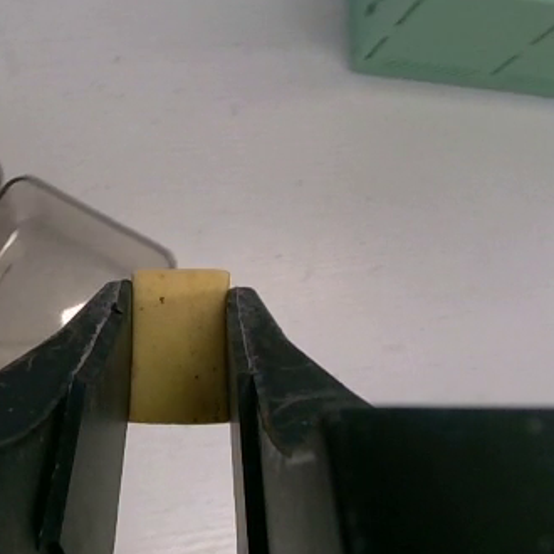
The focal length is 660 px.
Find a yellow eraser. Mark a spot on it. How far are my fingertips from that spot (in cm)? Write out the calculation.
Where the fingertips would meet: pixel (182, 300), depth ≈ 14.9 cm
Yellow eraser: pixel (178, 304), depth ≈ 13.8 cm
Ahead = object depth - fingertip depth = 13.8 - 14.9 = -1.1 cm
Right of the fingertips ≈ 0.0 cm
Down from the fingertips ≈ 0.0 cm
Distance = √(ahead² + right² + down²) = √((-1.1)² + 0.0² + 0.0²) = 1.1 cm
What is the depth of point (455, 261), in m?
0.368
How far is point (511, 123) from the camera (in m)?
0.400
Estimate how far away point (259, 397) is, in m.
0.084
